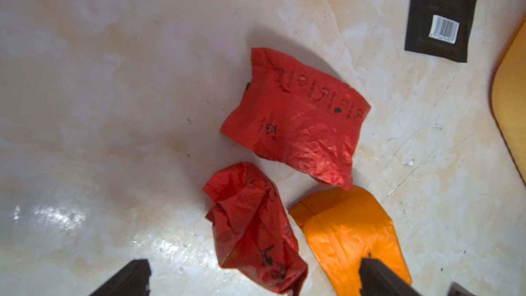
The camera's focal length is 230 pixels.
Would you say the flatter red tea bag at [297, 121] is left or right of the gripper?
right
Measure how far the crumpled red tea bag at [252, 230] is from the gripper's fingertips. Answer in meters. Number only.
0.017
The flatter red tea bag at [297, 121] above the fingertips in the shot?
yes
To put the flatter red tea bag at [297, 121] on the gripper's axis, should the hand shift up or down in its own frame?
up
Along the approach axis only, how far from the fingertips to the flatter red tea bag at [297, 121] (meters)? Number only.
0.054
